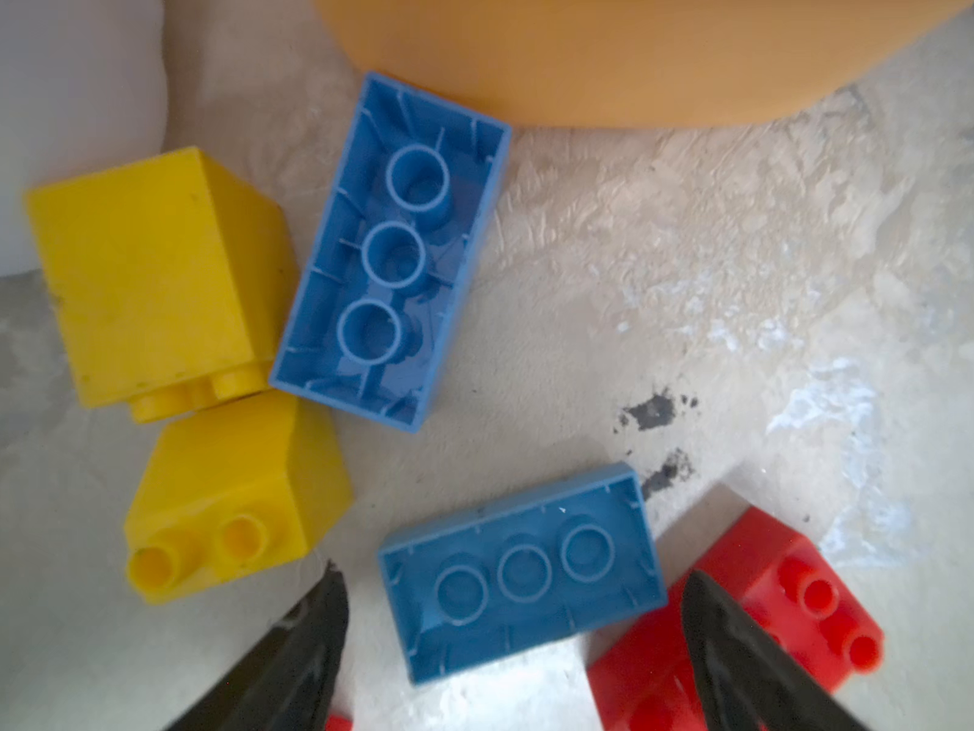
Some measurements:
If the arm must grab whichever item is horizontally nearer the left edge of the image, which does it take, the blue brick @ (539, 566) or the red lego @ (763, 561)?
the blue brick

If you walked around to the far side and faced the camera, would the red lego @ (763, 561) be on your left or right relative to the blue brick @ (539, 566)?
left

